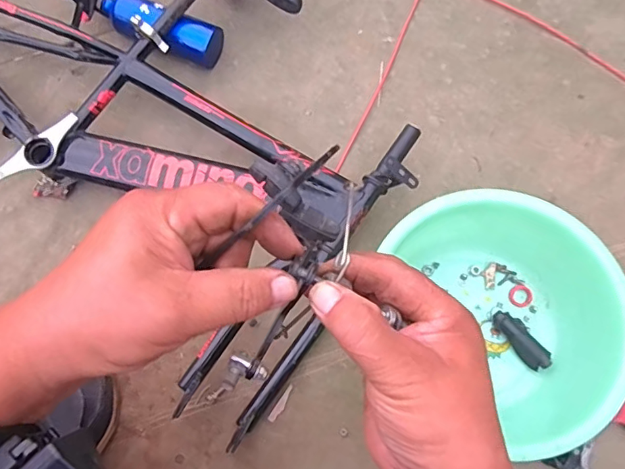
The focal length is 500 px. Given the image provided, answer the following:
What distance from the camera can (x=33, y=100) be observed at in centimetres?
85.6

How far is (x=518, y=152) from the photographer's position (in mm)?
892

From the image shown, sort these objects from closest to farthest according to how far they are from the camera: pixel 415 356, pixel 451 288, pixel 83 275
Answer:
pixel 83 275, pixel 415 356, pixel 451 288

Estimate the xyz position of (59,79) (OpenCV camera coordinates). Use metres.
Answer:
(-0.447, -0.269, 0.865)

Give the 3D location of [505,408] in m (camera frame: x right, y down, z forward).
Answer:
(0.288, 0.267, 0.775)

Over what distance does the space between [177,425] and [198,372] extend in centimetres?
10.4

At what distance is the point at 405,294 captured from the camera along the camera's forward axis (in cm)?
26.6

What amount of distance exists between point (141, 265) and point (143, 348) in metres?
0.037

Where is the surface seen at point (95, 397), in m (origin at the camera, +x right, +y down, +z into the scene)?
(-0.311, 0.234, 0.678)

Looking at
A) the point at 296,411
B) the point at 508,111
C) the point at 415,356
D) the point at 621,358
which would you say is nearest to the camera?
the point at 415,356

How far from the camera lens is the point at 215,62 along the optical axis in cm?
88.7

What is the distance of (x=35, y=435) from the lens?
0.753 ft

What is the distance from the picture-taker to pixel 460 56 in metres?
0.936

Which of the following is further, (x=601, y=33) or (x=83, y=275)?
(x=601, y=33)

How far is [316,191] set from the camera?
0.776 m

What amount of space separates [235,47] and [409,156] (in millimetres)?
363

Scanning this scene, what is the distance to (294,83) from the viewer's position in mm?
903

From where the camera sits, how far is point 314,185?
77.6cm

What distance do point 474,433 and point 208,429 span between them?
58.4cm

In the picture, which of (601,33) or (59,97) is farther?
(601,33)

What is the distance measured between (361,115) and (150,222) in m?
0.722

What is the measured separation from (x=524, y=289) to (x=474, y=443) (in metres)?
0.640

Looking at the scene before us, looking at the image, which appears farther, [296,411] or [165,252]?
[296,411]
